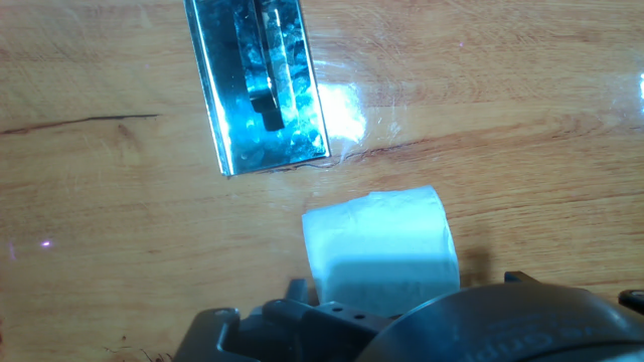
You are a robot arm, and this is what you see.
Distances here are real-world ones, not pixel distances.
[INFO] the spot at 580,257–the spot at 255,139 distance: 32.2 centimeters.
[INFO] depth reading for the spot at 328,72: 42.6 centimeters.
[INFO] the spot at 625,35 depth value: 42.4 centimeters.
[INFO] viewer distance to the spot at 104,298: 42.9 centimeters.
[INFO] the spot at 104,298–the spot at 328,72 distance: 29.8 centimeters.
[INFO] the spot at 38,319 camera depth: 43.0 centimeters.
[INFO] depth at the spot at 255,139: 42.0 centimeters.
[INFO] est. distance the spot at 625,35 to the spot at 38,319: 61.0 centimeters.
